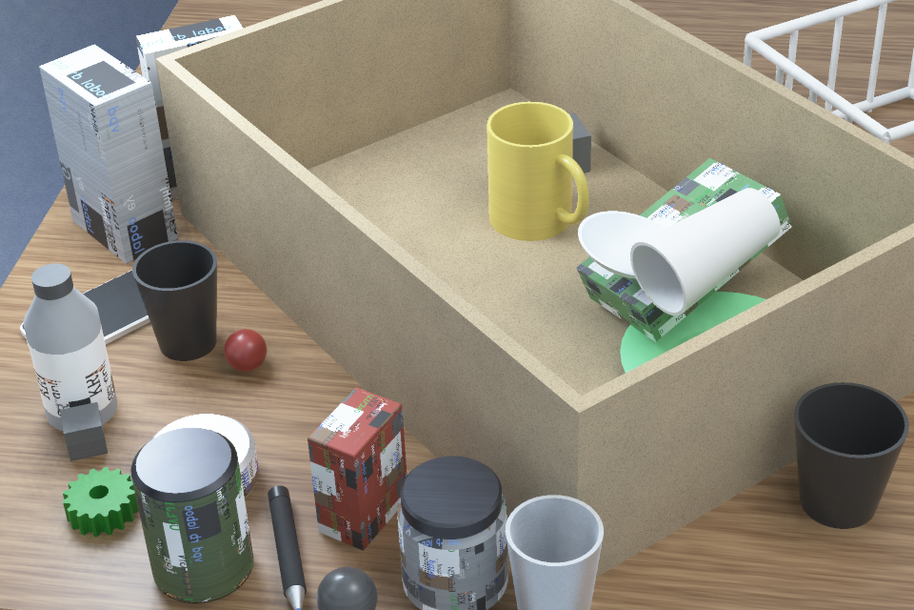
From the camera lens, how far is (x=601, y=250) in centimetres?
134.6

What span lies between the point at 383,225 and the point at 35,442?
0.395 meters

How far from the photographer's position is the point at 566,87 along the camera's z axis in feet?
5.334

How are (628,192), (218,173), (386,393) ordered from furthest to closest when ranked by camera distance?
(628,192) > (218,173) > (386,393)

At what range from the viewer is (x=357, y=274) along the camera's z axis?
126.4cm

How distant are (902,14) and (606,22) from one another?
1.532ft

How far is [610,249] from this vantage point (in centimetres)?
135.0

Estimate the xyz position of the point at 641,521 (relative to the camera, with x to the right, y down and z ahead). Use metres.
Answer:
(0.133, 0.157, 1.168)

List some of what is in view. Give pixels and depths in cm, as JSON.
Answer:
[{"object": "block", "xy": [84, 431], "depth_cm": 126.9}, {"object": "bottle", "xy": [68, 346], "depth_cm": 125.7}]

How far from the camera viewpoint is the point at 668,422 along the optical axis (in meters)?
1.125

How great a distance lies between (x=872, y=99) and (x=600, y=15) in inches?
12.51

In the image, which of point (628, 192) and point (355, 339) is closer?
point (355, 339)

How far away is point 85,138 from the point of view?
1.435 metres

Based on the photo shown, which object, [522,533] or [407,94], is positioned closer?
[522,533]

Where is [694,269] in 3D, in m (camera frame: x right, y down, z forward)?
(0.184, -0.028, 1.249)

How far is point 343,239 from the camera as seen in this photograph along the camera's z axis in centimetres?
126.0

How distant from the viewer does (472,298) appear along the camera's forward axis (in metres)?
1.428

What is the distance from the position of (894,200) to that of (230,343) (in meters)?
0.555
